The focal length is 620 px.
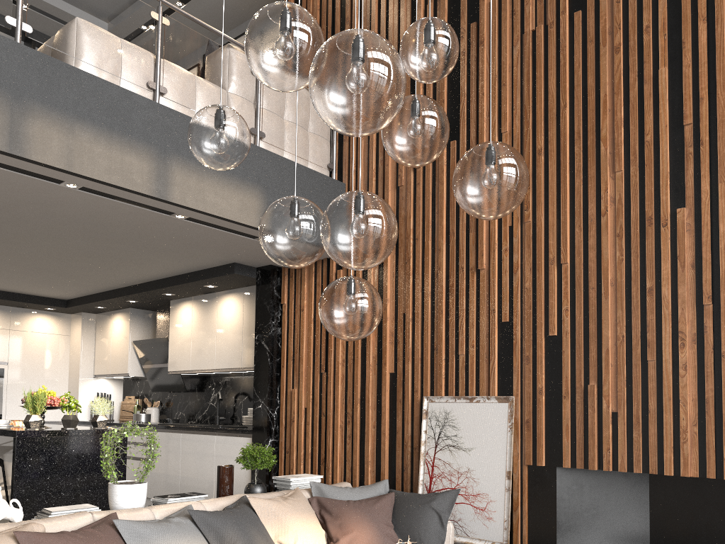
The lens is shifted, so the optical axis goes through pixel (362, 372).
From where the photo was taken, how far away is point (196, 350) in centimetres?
662

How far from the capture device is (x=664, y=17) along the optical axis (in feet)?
12.0

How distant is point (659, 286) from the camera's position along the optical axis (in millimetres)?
3597

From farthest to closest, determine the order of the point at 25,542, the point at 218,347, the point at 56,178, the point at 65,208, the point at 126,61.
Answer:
the point at 218,347 > the point at 65,208 > the point at 126,61 > the point at 56,178 > the point at 25,542

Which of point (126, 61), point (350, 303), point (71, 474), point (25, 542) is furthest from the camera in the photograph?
point (71, 474)

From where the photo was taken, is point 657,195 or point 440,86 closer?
point 657,195

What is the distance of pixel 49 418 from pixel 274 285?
4162mm

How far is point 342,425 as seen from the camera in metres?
5.12

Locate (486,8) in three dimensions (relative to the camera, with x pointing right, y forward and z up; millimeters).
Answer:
(883, 4430, 2606)

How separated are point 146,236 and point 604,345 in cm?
339

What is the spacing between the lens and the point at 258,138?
15.1ft

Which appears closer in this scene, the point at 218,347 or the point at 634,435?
the point at 634,435

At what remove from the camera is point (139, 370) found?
762cm

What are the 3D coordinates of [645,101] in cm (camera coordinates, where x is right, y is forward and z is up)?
(168, 368, 161)

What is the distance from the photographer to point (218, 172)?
4.22 meters

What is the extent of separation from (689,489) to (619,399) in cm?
76

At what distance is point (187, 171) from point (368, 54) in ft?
9.66

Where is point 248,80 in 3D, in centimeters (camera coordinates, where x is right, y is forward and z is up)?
(-84, 454, 214)

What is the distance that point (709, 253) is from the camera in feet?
11.2

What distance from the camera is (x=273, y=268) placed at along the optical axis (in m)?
5.63

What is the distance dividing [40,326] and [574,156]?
6.74 meters

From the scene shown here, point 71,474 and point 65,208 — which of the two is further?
point 71,474

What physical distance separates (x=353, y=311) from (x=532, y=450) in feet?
7.53
